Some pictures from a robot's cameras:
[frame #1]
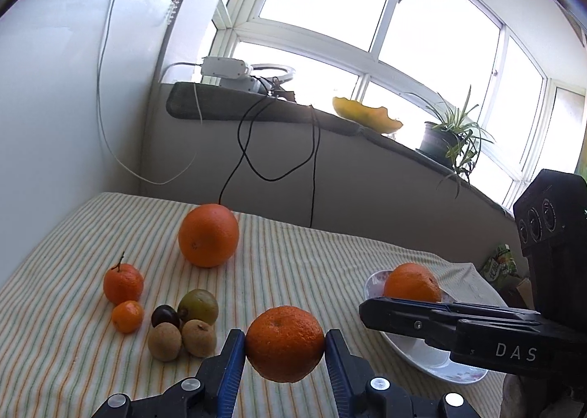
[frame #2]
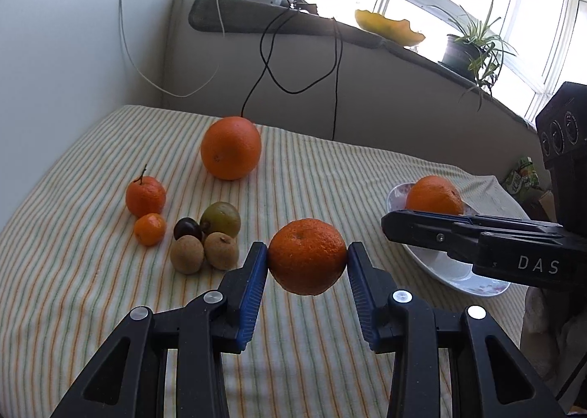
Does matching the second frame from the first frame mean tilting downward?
yes
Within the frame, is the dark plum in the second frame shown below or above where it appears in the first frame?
above
